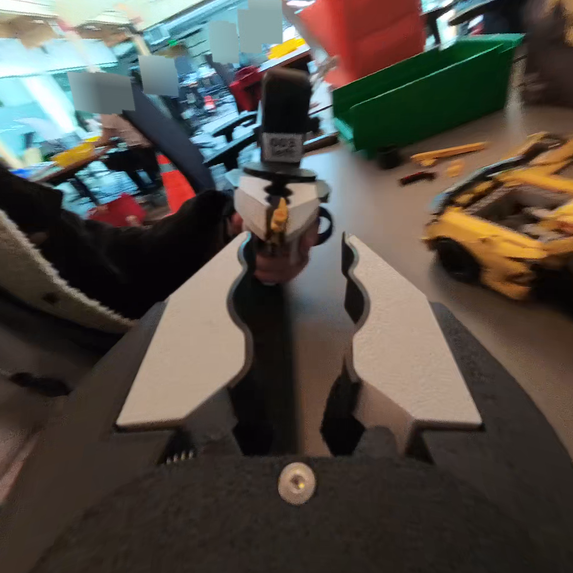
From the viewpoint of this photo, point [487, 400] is 6.5 cm away.
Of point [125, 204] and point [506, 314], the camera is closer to point [506, 314].
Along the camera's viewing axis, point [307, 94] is 26.4 cm out.
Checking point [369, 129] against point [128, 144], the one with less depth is point [369, 129].
